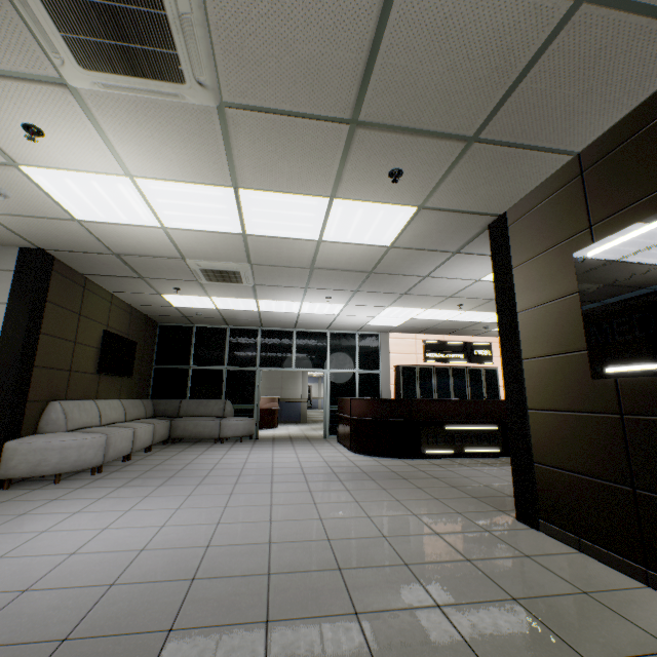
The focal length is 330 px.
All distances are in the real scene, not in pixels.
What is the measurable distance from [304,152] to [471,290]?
15.5ft

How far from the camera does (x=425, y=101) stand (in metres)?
2.35

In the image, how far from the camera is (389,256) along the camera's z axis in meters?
4.93

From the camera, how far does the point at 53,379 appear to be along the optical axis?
17.2 feet

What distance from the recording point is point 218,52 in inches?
80.3

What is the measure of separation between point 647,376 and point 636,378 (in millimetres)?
121

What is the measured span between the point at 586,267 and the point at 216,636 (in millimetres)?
3531

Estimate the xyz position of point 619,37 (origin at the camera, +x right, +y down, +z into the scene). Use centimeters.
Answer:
(171, -171, 193)

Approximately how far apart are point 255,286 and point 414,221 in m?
3.53

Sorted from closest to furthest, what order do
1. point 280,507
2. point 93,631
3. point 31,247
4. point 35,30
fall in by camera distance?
point 93,631 < point 35,30 < point 280,507 < point 31,247

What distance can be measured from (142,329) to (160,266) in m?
3.89

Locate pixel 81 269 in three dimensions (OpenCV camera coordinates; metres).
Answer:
(-4.21, -1.01, 5.60)

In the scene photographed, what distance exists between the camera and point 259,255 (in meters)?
4.95

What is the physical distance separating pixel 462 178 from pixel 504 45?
1.24 meters

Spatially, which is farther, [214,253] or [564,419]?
[214,253]

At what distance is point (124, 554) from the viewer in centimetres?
253

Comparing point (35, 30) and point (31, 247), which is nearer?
point (35, 30)

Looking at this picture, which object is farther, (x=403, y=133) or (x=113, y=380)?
(x=113, y=380)

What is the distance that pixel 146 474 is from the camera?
508cm

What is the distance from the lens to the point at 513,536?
9.70ft

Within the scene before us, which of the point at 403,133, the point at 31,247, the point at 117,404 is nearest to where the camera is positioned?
the point at 403,133

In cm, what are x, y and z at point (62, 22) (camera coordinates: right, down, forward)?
(-148, -171, 183)

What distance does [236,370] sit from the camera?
32.1ft
